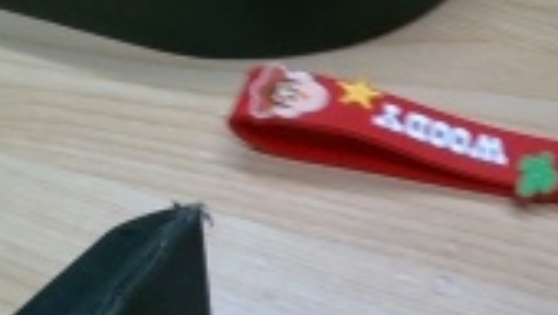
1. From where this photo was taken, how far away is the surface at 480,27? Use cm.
21.1
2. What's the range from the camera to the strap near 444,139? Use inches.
6.6
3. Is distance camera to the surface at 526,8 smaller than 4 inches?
No.
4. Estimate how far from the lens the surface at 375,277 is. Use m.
0.153
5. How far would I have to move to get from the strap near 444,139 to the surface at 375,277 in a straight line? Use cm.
3.9
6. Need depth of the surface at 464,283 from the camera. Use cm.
14.9
